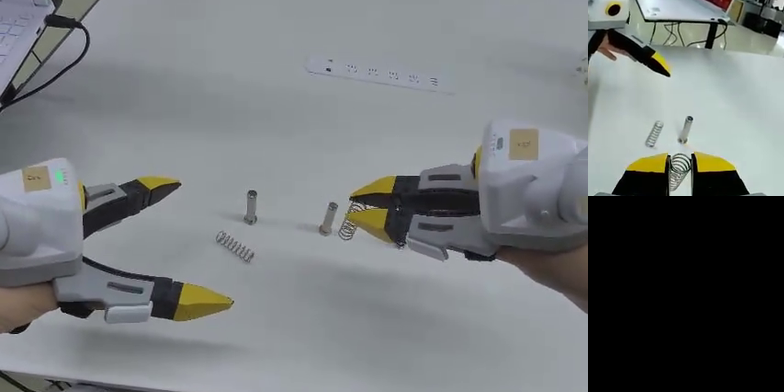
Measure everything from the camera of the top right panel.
(1) Depth comparison between pixel column 736, row 117 and pixel column 744, row 44: which is farther?
Solution: Pixel column 744, row 44.
(2) Please estimate how far pixel column 744, row 44 lies from pixel column 695, row 76. Report lengths in millimeters.
Solution: 3363 mm.
(3) Depth to pixel column 749, row 33, please. Report lengths in millimeters.
Solution: 4313 mm.
(4) Less than 400 mm from the camera: is that where pixel column 639, row 50 is? (yes/no)
Solution: Yes.
(5) distance camera pixel column 695, row 76
Report lengths in millimeters.
Solution: 475 mm.
(6) Pixel column 656, row 139 — depth (millimeters)?
Solution: 287 mm.
(7) Can you estimate how far pixel column 781, row 23 is from pixel column 639, row 50 (millimeters)?
Solution: 5624 mm.
(8) Report the depth value at pixel column 781, row 23. Report lengths in millimeters.
Solution: 4472 mm.
